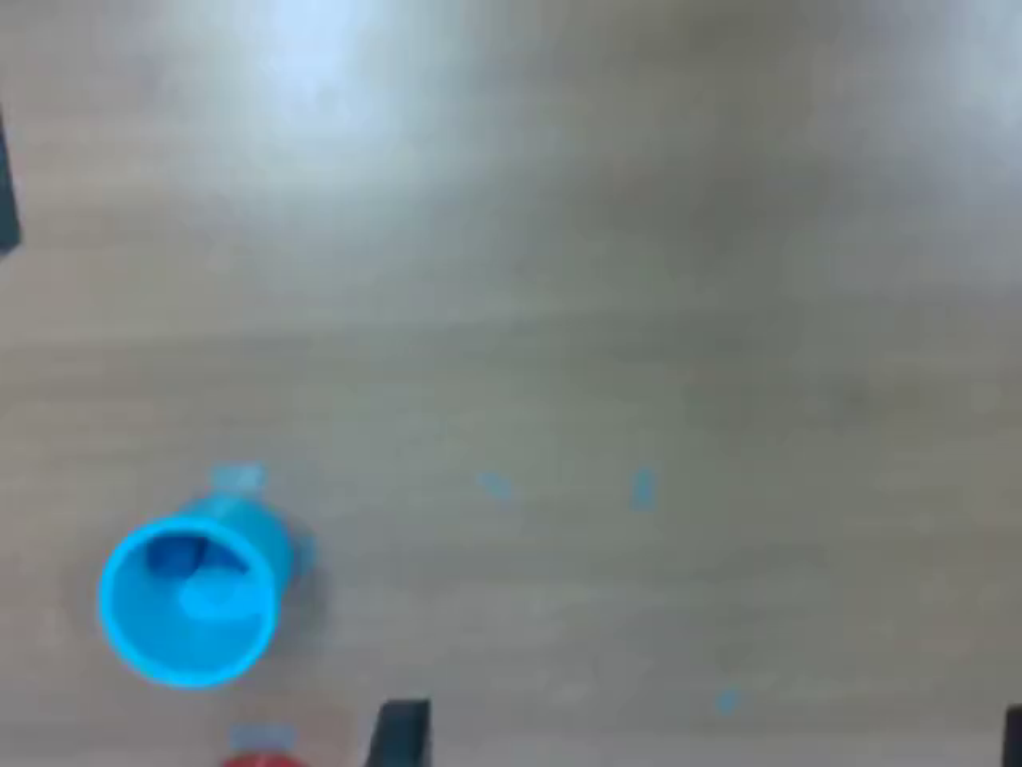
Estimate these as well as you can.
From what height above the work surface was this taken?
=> roughly 0.576 m
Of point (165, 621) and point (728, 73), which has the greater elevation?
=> point (165, 621)
